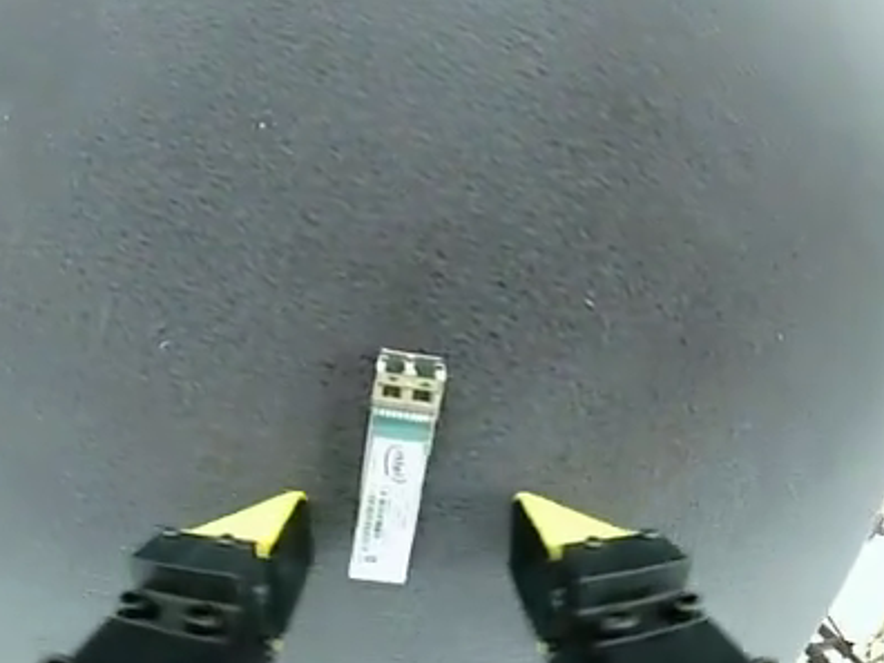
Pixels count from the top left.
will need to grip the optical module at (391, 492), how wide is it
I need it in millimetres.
13 mm.

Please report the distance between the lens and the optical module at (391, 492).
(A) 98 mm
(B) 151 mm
(A)

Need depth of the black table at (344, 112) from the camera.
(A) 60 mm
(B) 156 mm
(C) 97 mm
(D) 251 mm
(C)

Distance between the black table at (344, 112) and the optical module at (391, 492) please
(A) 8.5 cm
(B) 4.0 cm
(A)

